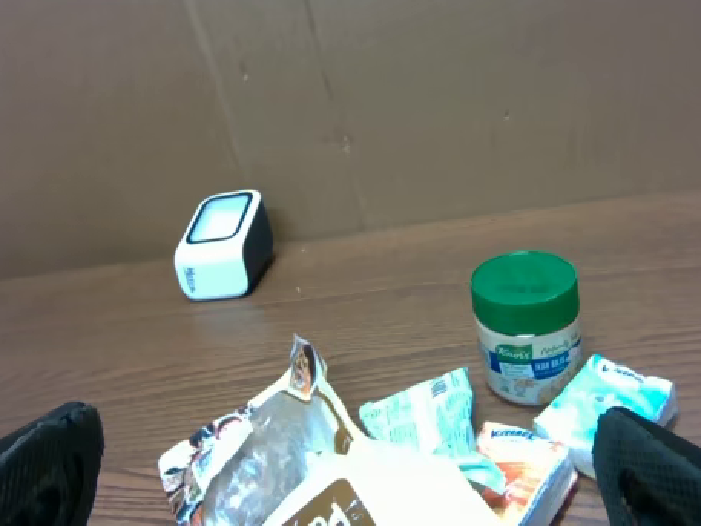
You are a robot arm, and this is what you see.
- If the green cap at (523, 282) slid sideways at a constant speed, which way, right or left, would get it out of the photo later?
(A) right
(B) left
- B
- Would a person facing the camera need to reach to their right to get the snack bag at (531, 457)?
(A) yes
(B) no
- B
